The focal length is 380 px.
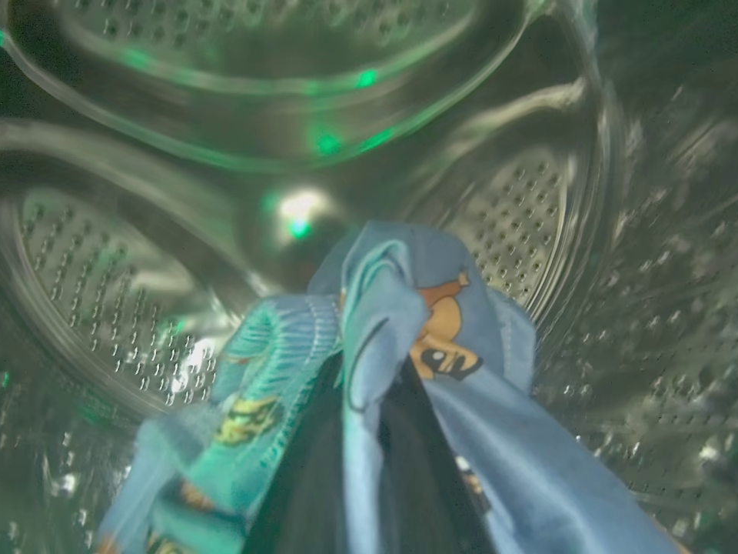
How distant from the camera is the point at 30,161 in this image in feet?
0.88

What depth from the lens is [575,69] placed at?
0.896 ft

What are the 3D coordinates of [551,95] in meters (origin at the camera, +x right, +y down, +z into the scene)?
(0.138, -0.138, 0.285)

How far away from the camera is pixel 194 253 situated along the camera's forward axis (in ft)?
1.03

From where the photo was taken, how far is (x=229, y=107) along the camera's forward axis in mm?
270

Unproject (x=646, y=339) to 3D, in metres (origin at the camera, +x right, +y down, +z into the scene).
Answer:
(0.215, 0.048, 0.280)

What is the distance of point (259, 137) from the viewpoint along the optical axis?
11.00 inches

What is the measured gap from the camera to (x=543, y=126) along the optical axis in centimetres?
29.7

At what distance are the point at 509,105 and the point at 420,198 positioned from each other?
3.75 inches

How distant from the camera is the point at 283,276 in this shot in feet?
1.03

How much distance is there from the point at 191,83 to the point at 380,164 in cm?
14.1

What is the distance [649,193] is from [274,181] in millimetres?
291

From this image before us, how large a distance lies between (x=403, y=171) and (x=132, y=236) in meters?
0.22

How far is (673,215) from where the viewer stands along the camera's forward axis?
0.899 feet

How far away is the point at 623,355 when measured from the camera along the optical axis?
292 millimetres

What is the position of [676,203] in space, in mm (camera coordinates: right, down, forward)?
(228, -55, 269)

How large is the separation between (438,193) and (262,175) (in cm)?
13.9

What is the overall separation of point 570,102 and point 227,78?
0.25 metres
